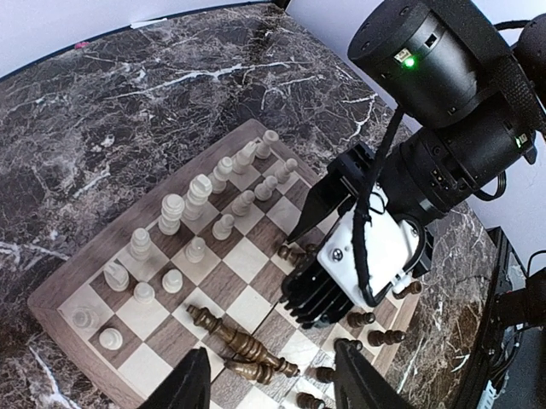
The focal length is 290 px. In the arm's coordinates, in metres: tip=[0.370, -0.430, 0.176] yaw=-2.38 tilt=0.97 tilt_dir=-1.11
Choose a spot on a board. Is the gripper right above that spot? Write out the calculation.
Board: at (235, 281)
Spot straight below the gripper: (198, 352)
Gap right in the picture ≈ 0.023 m
Gap up in the picture ≈ 0.059 m
Picture right, in the arm's axes = (cos(yaw), sin(yaw)) = (cos(-2.38), sin(-2.38)) = (-0.724, -0.690)
Picture up, in the arm's axes = (-sin(yaw), cos(yaw)) = (0.690, -0.724)
Move = gap right * picture right + gap up * picture up = 0.023 * (-0.724, -0.690) + 0.059 * (0.690, -0.724) = (0.024, -0.059) m
Goal = tip + move = (0.370, -0.430) + (0.024, -0.059) = (0.394, -0.489) m
Distance to move = sqrt(0.024^2 + (-0.059)^2) = 0.064 m
Lined up (within 0.02 m)? 0.064 >= 0.02, so no
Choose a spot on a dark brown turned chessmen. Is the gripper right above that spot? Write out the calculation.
Dark brown turned chessmen: at (241, 342)
Spot straight below the gripper: (198, 352)
Gap right in the picture ≈ 0.025 m
Gap up in the picture ≈ 0.009 m
Picture right, in the arm's axes = (cos(yaw), sin(yaw)) = (cos(-2.38), sin(-2.38)) = (-0.724, -0.690)
Picture up, in the arm's axes = (-sin(yaw), cos(yaw)) = (0.690, -0.724)
Move = gap right * picture right + gap up * picture up = 0.025 * (-0.724, -0.690) + 0.009 * (0.690, -0.724) = (-0.012, -0.024) m
Goal = tip + move = (0.370, -0.430) + (-0.012, -0.024) = (0.358, -0.454) m
Distance to move = sqrt((-0.012)^2 + (-0.024)^2) = 0.027 m
Lined up (within 0.02 m)? 0.027 >= 0.02, so no
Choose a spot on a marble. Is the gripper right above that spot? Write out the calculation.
Marble: at (101, 119)
Spot straight below the gripper: (198, 352)
Gap right in the picture ≈ -0.131 m
Gap up in the picture ≈ 0.215 m
Picture right, in the arm's axes = (cos(yaw), sin(yaw)) = (cos(-2.38), sin(-2.38)) = (-0.724, -0.690)
Picture up, in the arm's axes = (-sin(yaw), cos(yaw)) = (0.690, -0.724)
Move = gap right * picture right + gap up * picture up = -0.131 * (-0.724, -0.690) + 0.215 * (0.690, -0.724) = (0.243, -0.065) m
Goal = tip + move = (0.370, -0.430) + (0.243, -0.065) = (0.613, -0.495) m
Distance to move = sqrt(0.243^2 + (-0.065)^2) = 0.252 m
Lined up (within 0.02 m)? 0.252 >= 0.02, so no
